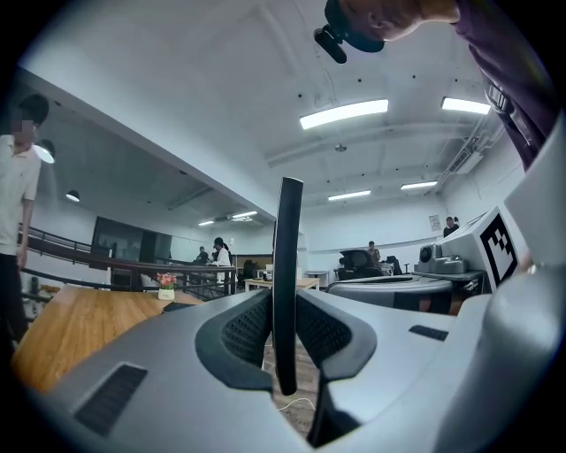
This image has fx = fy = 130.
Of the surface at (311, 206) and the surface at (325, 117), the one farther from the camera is the surface at (311, 206).
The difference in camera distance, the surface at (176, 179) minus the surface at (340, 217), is -152 centimetres.
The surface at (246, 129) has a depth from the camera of 245 centimetres.
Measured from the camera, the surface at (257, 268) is 551 centimetres away.
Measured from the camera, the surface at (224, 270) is 178 centimetres away.
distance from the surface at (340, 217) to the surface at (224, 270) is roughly 473 centimetres
